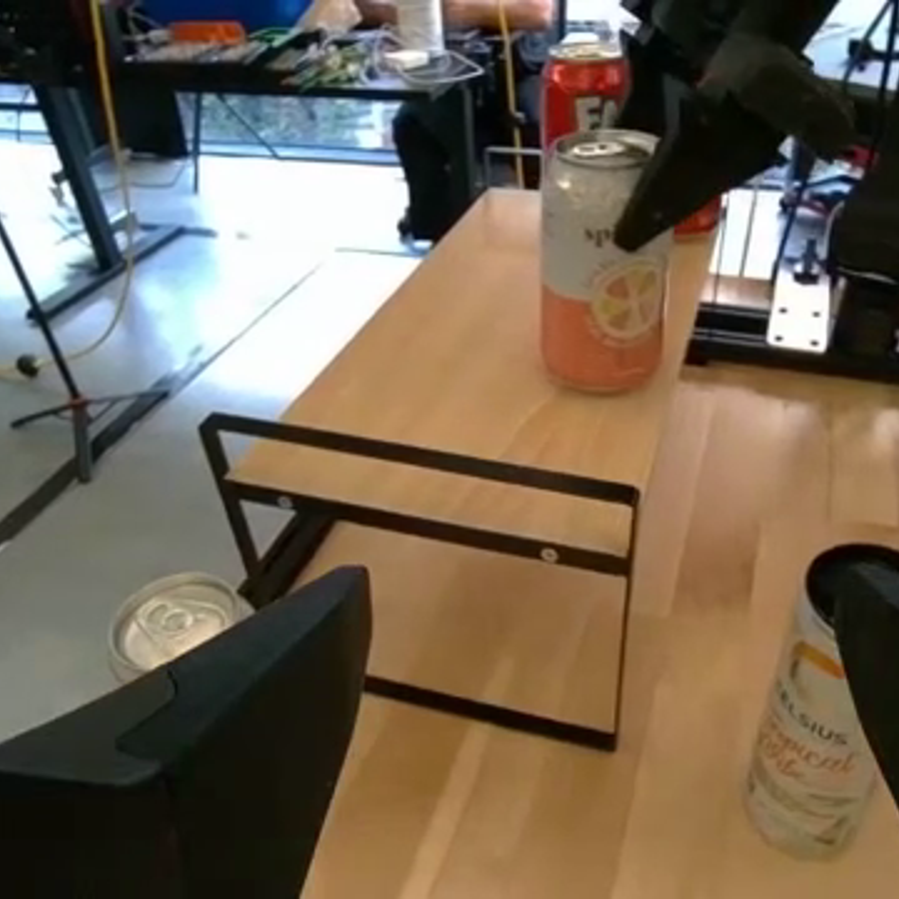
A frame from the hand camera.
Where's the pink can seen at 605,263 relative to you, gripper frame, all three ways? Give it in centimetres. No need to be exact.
Right 3 centimetres; up 1 centimetre; forward 29 centimetres
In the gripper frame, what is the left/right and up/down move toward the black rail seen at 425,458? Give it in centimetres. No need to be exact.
Left 5 centimetres; down 6 centimetres
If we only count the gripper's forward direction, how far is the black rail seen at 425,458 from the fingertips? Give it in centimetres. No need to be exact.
23 centimetres
